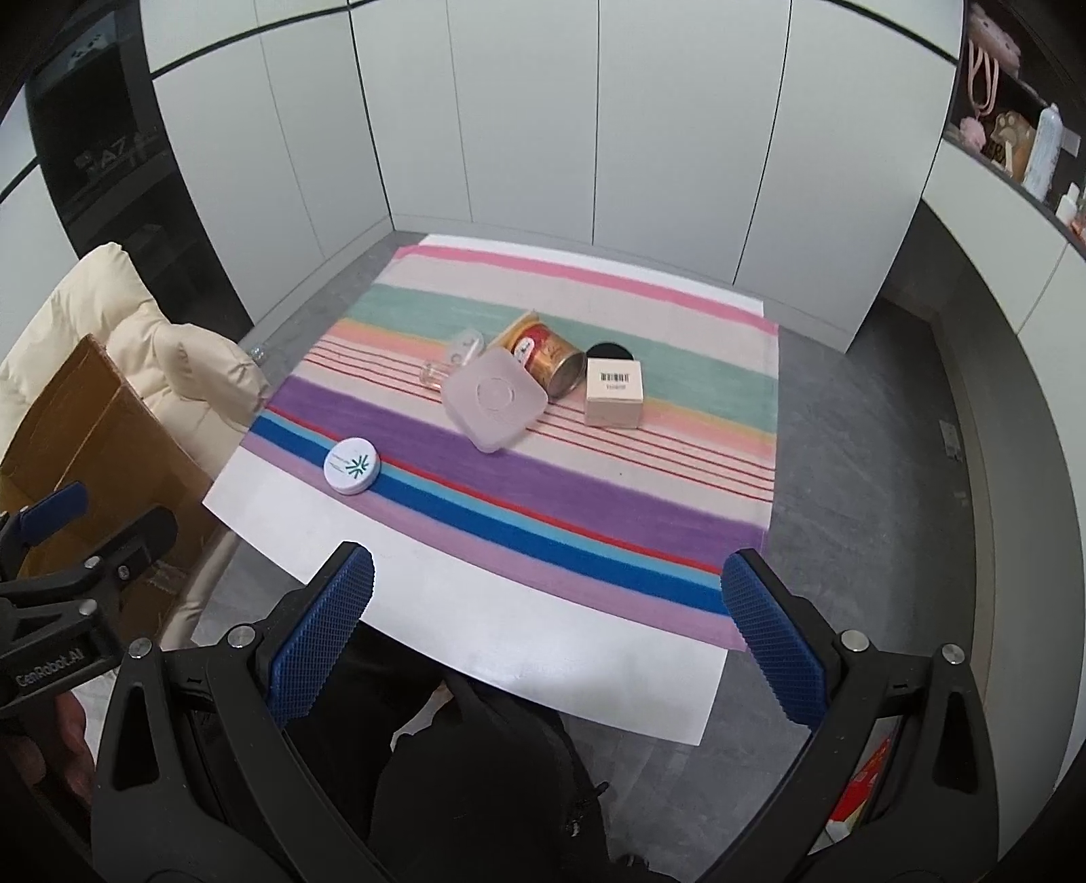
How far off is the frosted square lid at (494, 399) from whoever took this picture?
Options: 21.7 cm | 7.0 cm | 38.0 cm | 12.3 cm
38.0 cm

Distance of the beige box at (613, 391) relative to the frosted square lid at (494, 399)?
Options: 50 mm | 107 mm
107 mm

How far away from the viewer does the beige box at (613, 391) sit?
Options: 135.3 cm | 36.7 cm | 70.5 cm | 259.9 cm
36.7 cm

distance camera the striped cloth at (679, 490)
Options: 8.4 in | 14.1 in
14.1 in

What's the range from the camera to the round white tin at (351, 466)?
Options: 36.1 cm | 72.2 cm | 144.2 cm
36.1 cm

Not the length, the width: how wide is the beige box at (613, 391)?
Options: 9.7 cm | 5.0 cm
5.0 cm

